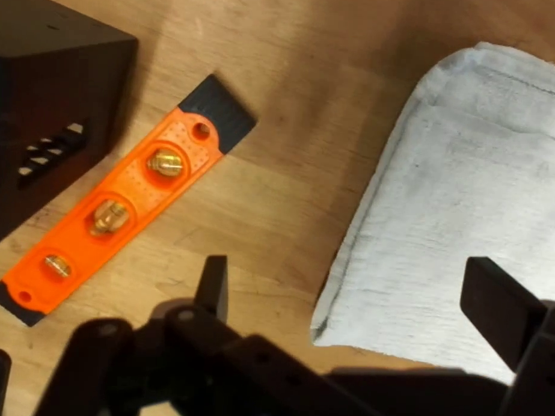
How far does the cloth at pixel [507, 196] lie from the point of view of this shot? No need to be exact.
=> around 11 inches
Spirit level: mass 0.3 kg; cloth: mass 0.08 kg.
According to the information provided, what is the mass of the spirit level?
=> The mass of the spirit level is 0.3 kg.
Give me the direct distance from the surface at [65, 254] to the box at pixel [74, 94]. No need to be exact.
=> around 6 inches
Could you tell me how far apart the surface at [465, 214] and the cloth at pixel [507, 196] really are? No need to be exact.
=> around 1 inch
From where this photo was taken, how far away is the box at pixel [74, 94]? No need to be exact.
=> around 8 inches
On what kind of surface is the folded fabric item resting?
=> On a wooden surface.
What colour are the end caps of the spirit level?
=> The end caps of the spirit level are black.
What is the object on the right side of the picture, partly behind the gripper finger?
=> It is a folded, pale grey or white cloth.
